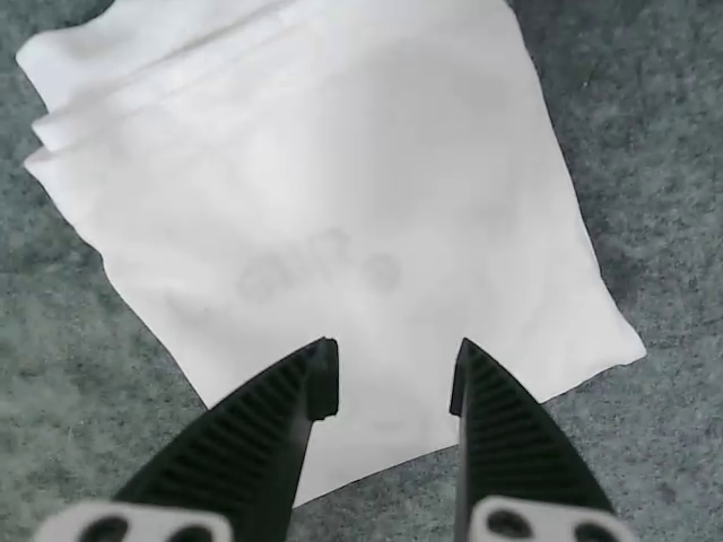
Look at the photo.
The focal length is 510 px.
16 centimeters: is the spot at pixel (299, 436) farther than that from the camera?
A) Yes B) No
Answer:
B
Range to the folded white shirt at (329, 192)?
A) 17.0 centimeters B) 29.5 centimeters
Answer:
A
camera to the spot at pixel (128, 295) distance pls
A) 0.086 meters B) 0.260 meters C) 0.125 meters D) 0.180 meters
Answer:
D
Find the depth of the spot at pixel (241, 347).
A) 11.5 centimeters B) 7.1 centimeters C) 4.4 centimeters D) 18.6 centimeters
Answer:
D
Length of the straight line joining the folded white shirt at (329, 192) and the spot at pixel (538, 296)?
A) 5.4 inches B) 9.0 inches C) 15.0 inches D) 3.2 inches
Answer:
D
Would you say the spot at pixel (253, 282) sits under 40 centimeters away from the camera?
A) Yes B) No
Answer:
A
